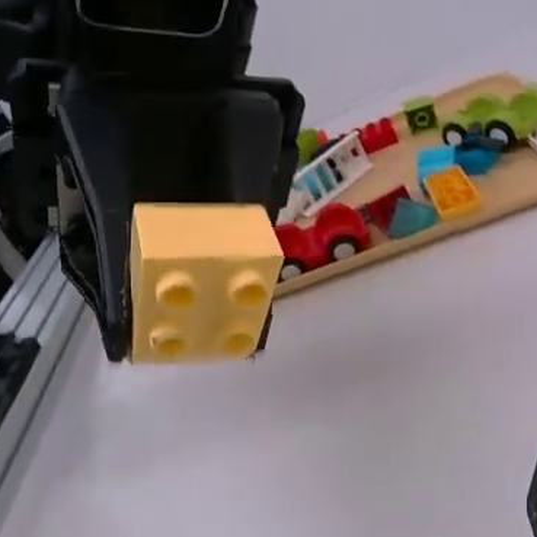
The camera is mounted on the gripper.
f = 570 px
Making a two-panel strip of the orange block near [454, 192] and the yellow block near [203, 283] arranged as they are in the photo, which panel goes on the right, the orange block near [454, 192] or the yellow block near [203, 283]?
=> The orange block.
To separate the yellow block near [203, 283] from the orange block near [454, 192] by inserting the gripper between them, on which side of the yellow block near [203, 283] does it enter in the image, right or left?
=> Right.
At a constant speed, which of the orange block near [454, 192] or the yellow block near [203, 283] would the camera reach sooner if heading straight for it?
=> The yellow block.
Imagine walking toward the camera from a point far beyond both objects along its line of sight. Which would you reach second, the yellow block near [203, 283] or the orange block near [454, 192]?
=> The yellow block.
